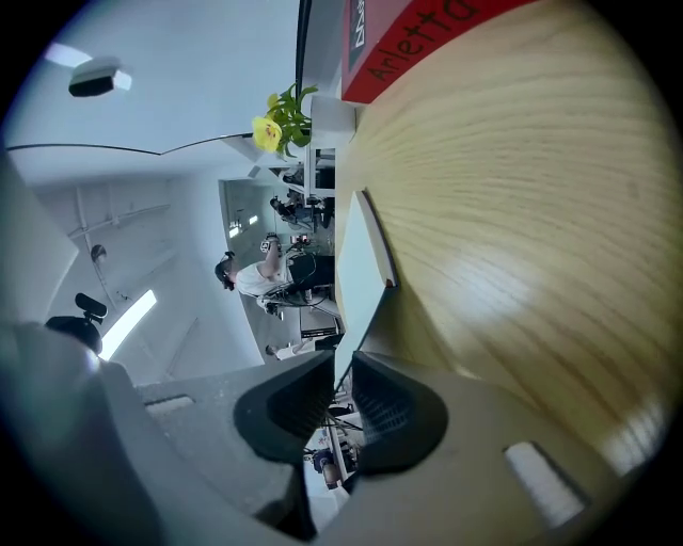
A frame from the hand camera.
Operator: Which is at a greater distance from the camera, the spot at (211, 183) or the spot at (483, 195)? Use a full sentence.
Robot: Given the spot at (211, 183) and the spot at (483, 195), the farther one from the lens is the spot at (211, 183).
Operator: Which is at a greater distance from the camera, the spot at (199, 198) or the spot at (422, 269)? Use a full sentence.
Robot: Given the spot at (199, 198) and the spot at (422, 269), the farther one from the lens is the spot at (199, 198).
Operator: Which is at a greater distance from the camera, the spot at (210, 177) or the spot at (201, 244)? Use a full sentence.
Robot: Given the spot at (210, 177) and the spot at (201, 244), the farther one from the lens is the spot at (201, 244).
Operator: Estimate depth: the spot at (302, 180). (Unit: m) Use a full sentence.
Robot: The depth of the spot at (302, 180) is 2.14 m.
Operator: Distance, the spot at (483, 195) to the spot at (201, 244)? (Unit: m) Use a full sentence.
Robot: A string stretched from the spot at (483, 195) to the spot at (201, 244) would measure 3.58 m.
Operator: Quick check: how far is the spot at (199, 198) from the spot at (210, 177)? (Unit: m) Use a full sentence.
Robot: A string stretched from the spot at (199, 198) to the spot at (210, 177) would measure 0.42 m.
